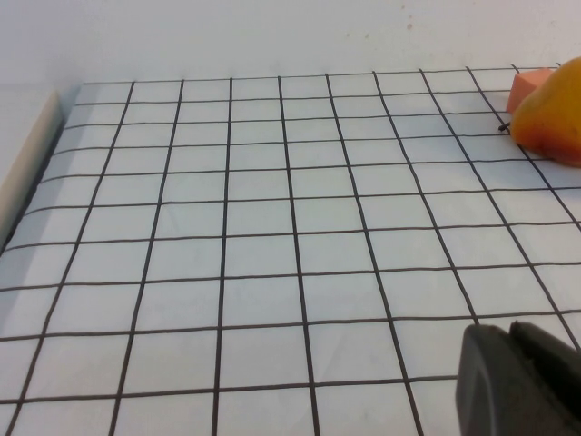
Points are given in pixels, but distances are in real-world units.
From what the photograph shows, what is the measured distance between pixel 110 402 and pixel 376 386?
15.8cm

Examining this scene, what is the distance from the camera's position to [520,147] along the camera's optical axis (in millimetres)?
550

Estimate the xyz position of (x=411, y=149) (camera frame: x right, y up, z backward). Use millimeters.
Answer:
(118, 73, -548)

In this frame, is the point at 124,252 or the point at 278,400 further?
the point at 124,252

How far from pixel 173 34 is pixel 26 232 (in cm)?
29.2

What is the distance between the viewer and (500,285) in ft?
1.327

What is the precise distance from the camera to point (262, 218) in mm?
461

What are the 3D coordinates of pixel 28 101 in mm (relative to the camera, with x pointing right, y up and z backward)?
(-281, 130, -593)

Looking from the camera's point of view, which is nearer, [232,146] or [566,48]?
[232,146]

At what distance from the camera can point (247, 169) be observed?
1.702ft

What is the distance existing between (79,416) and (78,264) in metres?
0.132

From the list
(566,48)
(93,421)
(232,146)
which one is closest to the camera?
(93,421)

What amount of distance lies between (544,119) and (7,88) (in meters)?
0.556

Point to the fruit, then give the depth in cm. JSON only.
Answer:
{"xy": [554, 113], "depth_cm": 49.0}

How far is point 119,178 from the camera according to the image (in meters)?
0.506

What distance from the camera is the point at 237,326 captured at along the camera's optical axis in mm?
371

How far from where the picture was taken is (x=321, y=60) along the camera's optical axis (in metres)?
0.662

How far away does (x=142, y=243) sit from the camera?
43.7cm
